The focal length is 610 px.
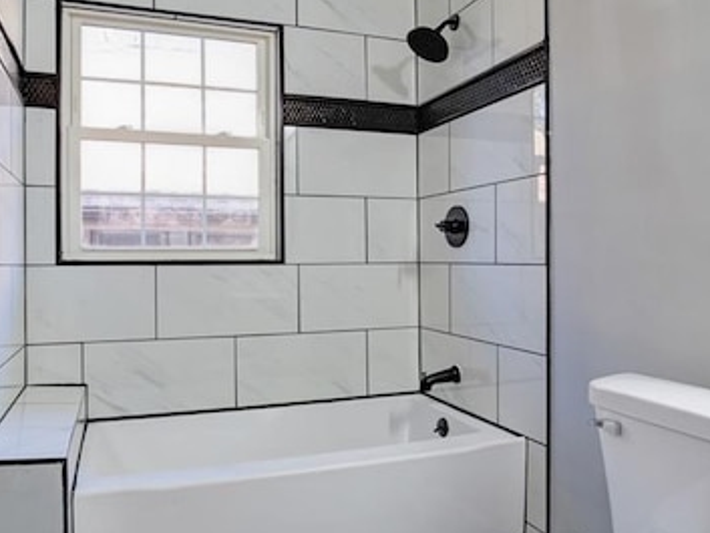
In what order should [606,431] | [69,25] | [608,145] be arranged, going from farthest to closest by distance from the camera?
[69,25] > [608,145] > [606,431]

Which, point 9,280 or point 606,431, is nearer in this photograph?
point 606,431

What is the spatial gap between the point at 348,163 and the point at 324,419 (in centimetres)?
117

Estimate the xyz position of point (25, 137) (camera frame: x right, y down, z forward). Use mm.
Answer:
(-1292, -503, 2277)

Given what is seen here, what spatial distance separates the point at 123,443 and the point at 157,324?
1.59ft

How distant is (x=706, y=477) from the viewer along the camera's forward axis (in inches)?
52.0

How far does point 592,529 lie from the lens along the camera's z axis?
6.42 feet

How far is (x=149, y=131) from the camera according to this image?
8.25ft

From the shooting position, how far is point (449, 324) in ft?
8.78

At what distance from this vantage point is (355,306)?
2.82 meters

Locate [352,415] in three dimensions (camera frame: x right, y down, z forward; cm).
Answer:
(-2, 68, 276)

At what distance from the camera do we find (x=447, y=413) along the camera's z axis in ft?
8.60

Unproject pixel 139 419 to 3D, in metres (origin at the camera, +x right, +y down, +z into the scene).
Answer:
(-0.89, 0.62, 2.43)

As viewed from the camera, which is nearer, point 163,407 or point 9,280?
point 9,280

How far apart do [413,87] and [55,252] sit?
5.80 ft

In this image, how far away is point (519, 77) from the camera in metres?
2.21

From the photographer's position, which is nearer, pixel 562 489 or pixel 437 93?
pixel 562 489

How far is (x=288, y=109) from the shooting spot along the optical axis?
8.76ft

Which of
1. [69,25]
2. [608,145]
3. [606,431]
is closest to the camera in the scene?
[606,431]

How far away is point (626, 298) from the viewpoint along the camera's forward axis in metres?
1.82

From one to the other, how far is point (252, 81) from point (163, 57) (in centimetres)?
39

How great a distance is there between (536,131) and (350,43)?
107 centimetres

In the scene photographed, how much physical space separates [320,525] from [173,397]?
0.91 metres
